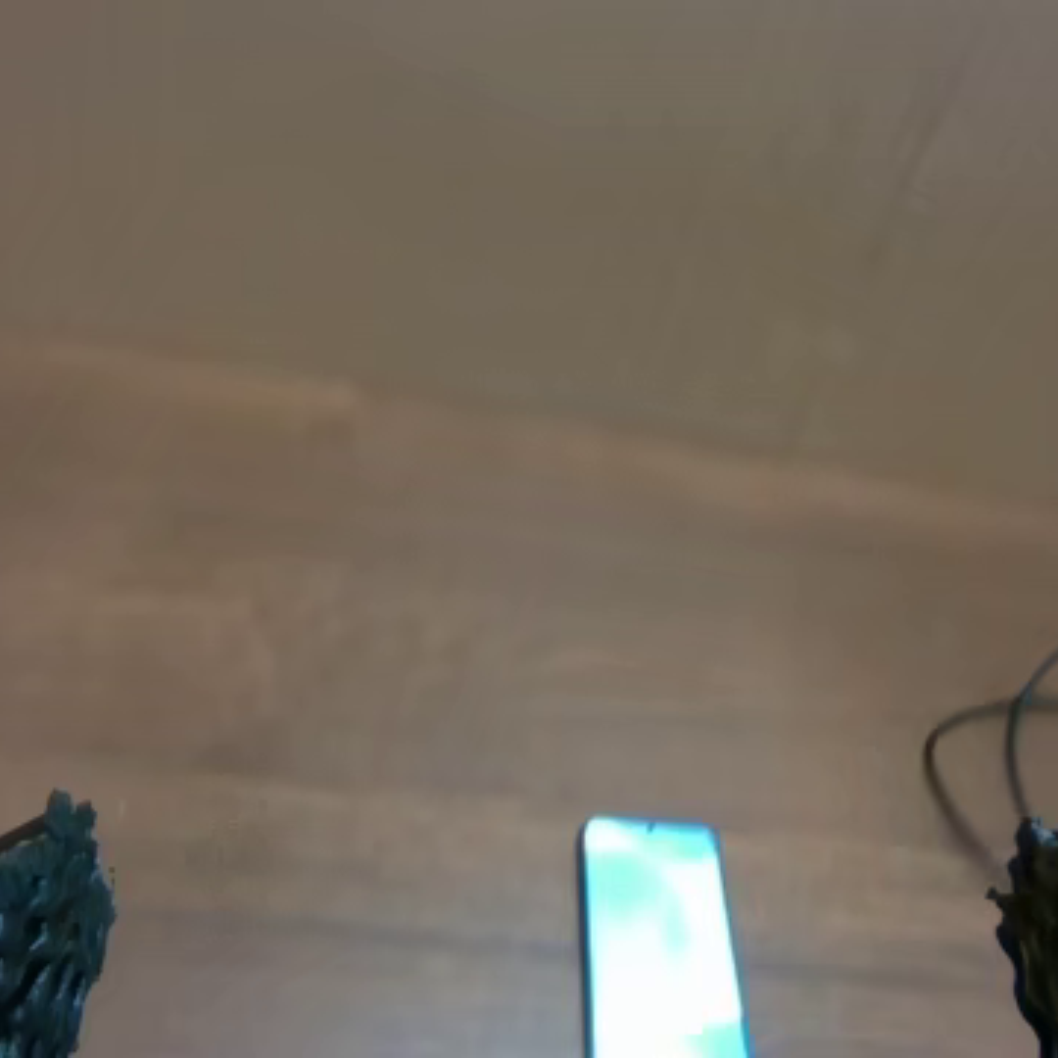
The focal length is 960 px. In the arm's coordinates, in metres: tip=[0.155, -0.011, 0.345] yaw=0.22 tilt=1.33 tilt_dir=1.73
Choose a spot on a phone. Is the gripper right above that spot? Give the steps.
Phone: at (656, 924)
Where the gripper would land: below the picture
Error right in the picture: about 0.135 m
Error up in the picture: about 0.182 m
Picture right, in the arm's axes = (cos(yaw), sin(yaw)) = (cos(0.22), sin(0.22)) = (0.976, 0.218)
Picture up, in the arm's axes = (-sin(yaw), cos(yaw)) = (-0.218, 0.976)
Move = error right * picture right + error up * picture up = 0.135 * (0.976, 0.218) + 0.182 * (-0.218, 0.976) = (0.092, 0.207) m
New position = tip + move = (0.155, -0.011) + (0.092, 0.207) = (0.247, 0.196) m
Length of the move = sqrt(0.092^2 + 0.207^2) = 0.227 m
Lined up (within 0.02 m)? 0.227 >= 0.02, so no
